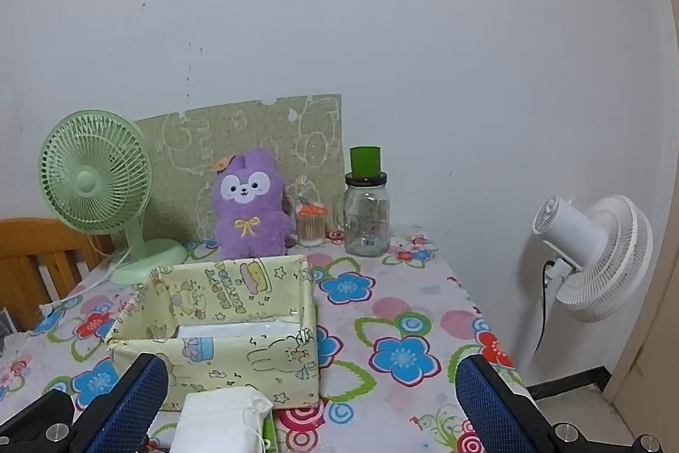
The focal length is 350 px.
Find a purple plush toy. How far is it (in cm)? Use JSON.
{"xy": [249, 203], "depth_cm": 59.9}
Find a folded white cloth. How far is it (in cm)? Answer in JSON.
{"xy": [218, 435], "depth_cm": 23.7}
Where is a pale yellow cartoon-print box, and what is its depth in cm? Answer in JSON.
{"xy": [223, 357], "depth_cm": 27.8}
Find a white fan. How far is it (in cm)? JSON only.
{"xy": [590, 255], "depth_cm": 53.8}
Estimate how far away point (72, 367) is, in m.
0.377
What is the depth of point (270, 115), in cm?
63.7
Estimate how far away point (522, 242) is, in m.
0.740
